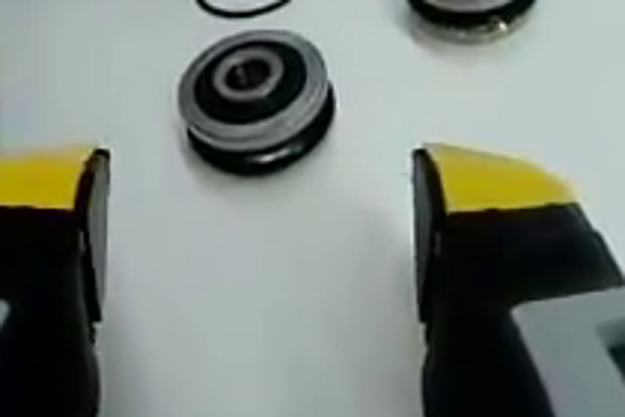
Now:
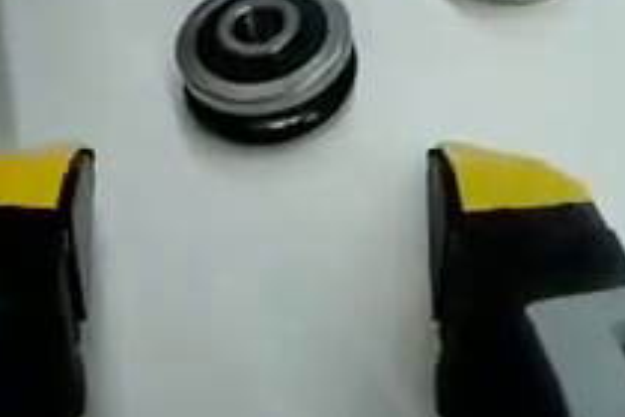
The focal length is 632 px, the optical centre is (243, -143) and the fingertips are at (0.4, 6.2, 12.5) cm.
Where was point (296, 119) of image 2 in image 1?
[283, 152]
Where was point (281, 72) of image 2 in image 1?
[268, 114]
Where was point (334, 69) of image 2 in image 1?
[315, 108]
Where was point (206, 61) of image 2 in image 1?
[203, 105]
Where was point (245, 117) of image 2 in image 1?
[238, 152]
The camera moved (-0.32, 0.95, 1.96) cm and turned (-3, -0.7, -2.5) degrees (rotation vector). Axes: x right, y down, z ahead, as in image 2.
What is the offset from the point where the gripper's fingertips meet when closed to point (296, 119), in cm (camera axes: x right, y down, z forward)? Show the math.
Match in image 1: (283, 152)
Lens distortion: too large to triangulate
Estimated depth ≈ 13.1 cm
Right of the camera ≈ 1.2 cm
Down from the camera ≈ 5.8 cm
Offset = (right, down, depth) - fingertips = (1.2, 5.8, 13.1) - (0.4, 6.2, 12.5) = (0.8, -0.4, 0.6) cm
Would the fingertips close on that exact spot? maybe
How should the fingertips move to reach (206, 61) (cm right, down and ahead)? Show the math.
Match in image 1: (203, 105)
Lens distortion: too large to triangulate
Estimated depth ≈ 14.1 cm
Right of the camera ≈ -0.8 cm
Down from the camera ≈ 4.7 cm
Offset = (right, down, depth) - fingertips = (-0.8, 4.7, 14.1) - (0.4, 6.2, 12.5) = (-1.2, -1.5, 1.6) cm
Would the fingertips close on that exact spot? no
